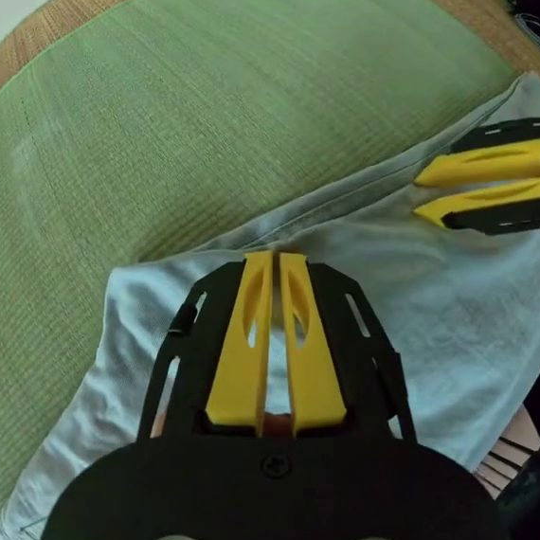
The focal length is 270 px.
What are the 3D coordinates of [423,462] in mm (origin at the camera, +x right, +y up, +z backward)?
(34, -44, -44)

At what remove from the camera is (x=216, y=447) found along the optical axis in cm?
5.0

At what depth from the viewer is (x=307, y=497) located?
41 millimetres

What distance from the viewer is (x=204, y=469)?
46mm

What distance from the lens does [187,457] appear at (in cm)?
4.8

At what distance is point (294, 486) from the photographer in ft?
0.141

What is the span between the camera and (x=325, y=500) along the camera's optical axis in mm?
40

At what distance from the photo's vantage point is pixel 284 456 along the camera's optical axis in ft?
0.160

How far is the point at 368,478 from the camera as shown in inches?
1.69

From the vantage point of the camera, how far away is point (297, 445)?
50 millimetres

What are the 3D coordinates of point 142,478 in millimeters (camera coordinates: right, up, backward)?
(-28, -45, -43)
